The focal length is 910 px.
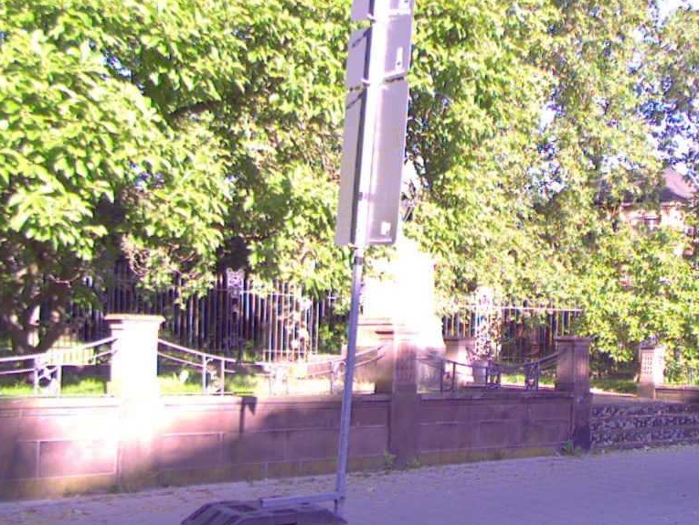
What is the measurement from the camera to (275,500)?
742 cm

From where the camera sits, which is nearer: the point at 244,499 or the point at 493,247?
the point at 244,499

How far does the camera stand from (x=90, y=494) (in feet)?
25.1

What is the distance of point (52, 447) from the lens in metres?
7.60

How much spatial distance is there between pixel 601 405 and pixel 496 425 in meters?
3.49

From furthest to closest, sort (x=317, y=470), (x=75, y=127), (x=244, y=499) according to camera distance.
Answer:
(x=317, y=470) → (x=244, y=499) → (x=75, y=127)

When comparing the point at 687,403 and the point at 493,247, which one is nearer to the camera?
the point at 687,403

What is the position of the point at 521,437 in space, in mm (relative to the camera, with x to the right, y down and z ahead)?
(2107, 2057, 10822)

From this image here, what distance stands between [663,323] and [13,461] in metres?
14.4

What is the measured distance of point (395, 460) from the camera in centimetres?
961

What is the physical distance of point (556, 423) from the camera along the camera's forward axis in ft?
36.8

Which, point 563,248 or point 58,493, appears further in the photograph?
point 563,248

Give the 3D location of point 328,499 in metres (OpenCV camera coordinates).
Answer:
(-0.18, 1.94, 7.59)

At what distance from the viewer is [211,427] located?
27.6ft

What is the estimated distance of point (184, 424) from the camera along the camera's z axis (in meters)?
8.30

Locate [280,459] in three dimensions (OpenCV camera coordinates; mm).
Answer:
(-662, 1860, 8864)

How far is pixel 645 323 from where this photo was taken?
1876 centimetres

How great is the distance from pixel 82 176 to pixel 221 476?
131 inches

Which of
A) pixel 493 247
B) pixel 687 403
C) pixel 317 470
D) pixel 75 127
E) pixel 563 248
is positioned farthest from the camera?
pixel 563 248

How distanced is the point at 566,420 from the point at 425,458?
2407 mm

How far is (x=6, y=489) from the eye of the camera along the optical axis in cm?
739

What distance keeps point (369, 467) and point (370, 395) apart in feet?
2.39

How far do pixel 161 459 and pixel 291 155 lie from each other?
119 inches
